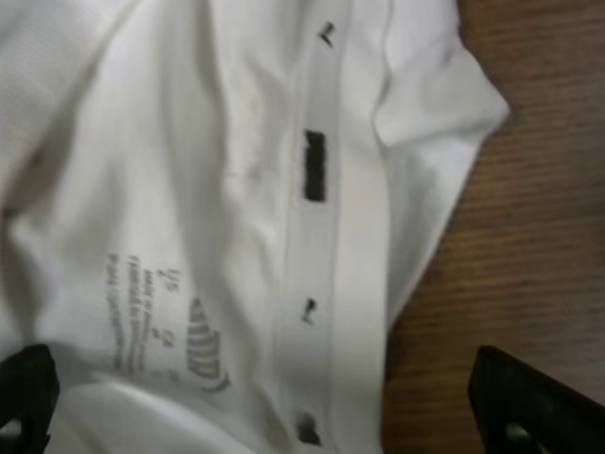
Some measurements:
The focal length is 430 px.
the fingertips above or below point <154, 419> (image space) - above
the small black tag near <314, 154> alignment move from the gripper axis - 1.3 centimeters to the right, 3.9 centimeters up
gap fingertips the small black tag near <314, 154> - 5.2 centimeters
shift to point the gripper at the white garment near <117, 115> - 3.6 centimeters to the left, 4.8 centimeters up
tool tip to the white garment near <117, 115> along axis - 3.6 centimeters
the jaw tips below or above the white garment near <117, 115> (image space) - below
